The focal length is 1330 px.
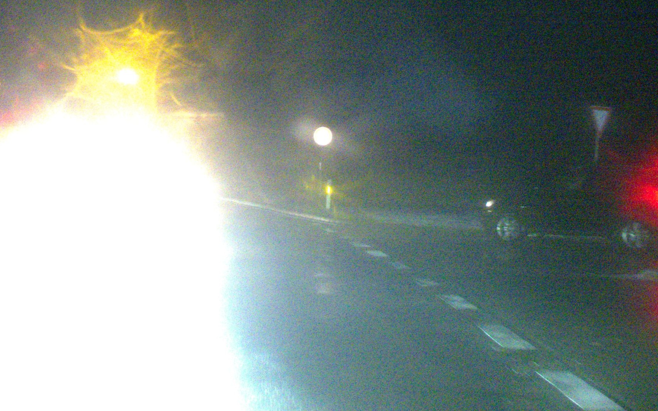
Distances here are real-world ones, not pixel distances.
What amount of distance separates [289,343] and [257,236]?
33290mm

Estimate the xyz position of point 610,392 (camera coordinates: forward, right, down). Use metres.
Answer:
(9.21, 1.94, 1.28)

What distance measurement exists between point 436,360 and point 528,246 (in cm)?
1683

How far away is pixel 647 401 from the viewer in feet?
29.3

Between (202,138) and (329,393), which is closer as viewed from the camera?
(329,393)

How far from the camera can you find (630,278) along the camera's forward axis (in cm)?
1927

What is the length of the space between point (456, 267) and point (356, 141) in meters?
24.5

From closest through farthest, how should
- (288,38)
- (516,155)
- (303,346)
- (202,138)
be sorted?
(303,346)
(288,38)
(516,155)
(202,138)

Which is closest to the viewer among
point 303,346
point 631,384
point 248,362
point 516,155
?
point 631,384

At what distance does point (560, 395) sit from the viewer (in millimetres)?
9287

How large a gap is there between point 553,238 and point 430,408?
18.9 m

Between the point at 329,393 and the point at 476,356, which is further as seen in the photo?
the point at 476,356

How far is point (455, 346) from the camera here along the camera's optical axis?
11586 millimetres

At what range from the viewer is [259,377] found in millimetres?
9799

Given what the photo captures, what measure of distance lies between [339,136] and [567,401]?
36240 millimetres

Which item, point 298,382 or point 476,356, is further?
point 476,356

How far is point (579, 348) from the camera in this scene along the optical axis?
11575 mm

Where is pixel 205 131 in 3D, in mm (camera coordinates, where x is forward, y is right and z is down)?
(69173, -6420, -3811)

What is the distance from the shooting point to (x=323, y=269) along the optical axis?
4499 centimetres

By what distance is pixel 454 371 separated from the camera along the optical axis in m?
10.2

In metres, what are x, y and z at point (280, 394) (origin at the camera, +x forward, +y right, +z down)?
(9.08, -0.33, 1.28)

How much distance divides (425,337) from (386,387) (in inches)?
122

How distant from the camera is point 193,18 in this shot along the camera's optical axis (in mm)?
57044
